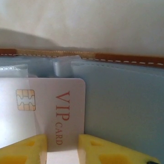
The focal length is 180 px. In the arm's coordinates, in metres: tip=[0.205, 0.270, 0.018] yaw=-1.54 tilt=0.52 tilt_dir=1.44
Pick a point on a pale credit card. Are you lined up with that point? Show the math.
Pale credit card: pixel (62, 100)
Spot straight below the gripper: (63, 142)
Gap right in the picture ~ -0.001 m
Gap up in the picture ~ 0.026 m
Picture right, in the arm's axes = (cos(yaw), sin(yaw)) = (cos(-1.54), sin(-1.54)) = (0.031, -1.000)
Picture up, in the arm's axes = (-sin(yaw), cos(yaw)) = (1.000, 0.031)
Move = gap right * picture right + gap up * picture up = -0.001 * (0.031, -1.000) + 0.026 * (1.000, 0.031) = (0.026, 0.002) m
Goal = tip + move = (0.205, 0.270) + (0.026, 0.002) = (0.231, 0.272) m
Distance to move = sqrt(0.026**2 + 0.002**2) = 0.026 m
Lined up (within 0.02 m)? 0.026 >= 0.02, so no
